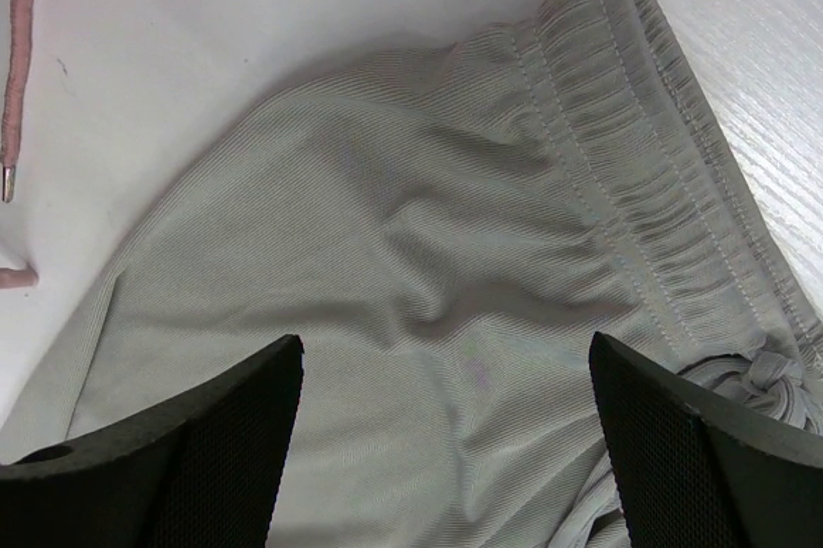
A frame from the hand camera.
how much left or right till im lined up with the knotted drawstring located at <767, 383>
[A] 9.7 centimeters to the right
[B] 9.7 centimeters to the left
[A] 9.7 centimeters to the right
